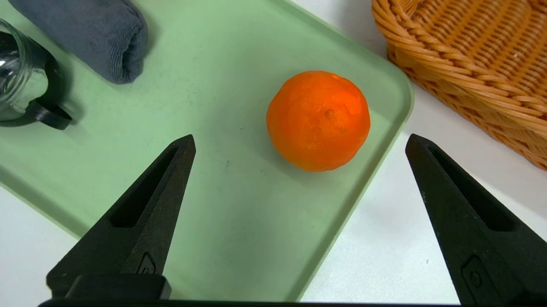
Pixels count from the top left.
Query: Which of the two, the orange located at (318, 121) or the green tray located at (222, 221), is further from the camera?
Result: the green tray
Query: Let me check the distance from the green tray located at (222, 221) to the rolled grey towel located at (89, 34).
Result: roughly 0.172 metres
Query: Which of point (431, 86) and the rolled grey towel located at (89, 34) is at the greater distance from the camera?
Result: point (431, 86)
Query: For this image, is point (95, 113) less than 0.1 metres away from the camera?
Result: no
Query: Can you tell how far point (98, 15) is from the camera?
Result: roughly 0.197 metres
